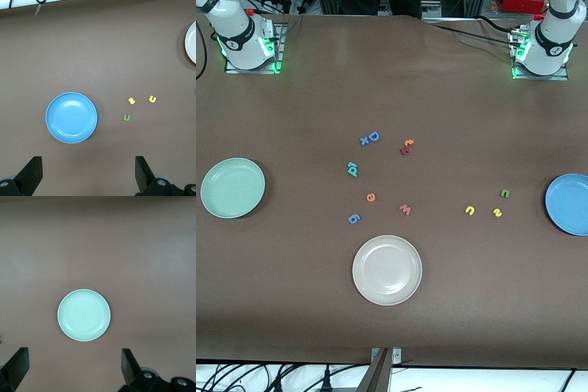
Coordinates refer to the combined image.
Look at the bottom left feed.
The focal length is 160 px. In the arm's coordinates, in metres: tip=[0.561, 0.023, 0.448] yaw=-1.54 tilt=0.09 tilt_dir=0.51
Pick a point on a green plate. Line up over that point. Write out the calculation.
Green plate: at (84, 315)
Going straight down, the gripper lands at: (88, 305)
Offset right in the image ~ -0.015 m
Offset up in the image ~ -0.038 m
Image right, in the arm's axes = (cos(yaw), sin(yaw)) = (cos(-1.54), sin(-1.54)) = (0.031, -1.000)
Image up, in the arm's axes = (-sin(yaw), cos(yaw)) = (1.000, 0.031)
Move = offset right * image right + offset up * image up = -0.015 * (0.031, -1.000) + (-0.038) * (1.000, 0.031) = (-0.038, 0.014) m
New position = tip + move = (0.561, 0.023) + (-0.038, 0.014) = (0.523, 0.037) m
Length of the move = sqrt((-0.038)**2 + 0.014**2) = 0.040 m
Lined up to begin with (within 0.02 m)? 0.040 >= 0.02, so no
